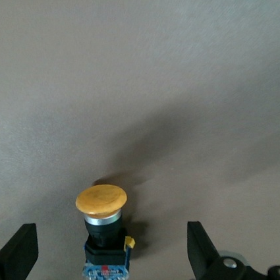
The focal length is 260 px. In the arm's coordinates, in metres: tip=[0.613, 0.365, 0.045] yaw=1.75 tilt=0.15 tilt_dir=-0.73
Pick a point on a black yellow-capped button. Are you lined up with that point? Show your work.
Black yellow-capped button: pixel (101, 200)
Going straight down, the gripper lands at: (118, 208)
Error right in the image ≈ -0.014 m
Error up in the image ≈ 0.003 m
Image right, in the arm's axes = (cos(yaw), sin(yaw)) = (cos(1.75), sin(1.75)) = (-0.178, 0.984)
Image up, in the arm's axes = (-sin(yaw), cos(yaw)) = (-0.984, -0.178)
Move = error right × image right + error up × image up = -0.014 × (-0.178, 0.984) + 0.003 × (-0.984, -0.178) = (0.000, -0.014) m
New position = tip + move = (0.613, 0.365) + (0.000, -0.014) = (0.613, 0.351) m
Length of the move = √(0.000² + (-0.014)²) = 0.014 m
Lined up (within 0.02 m)? 0.014 < 0.02, so yes
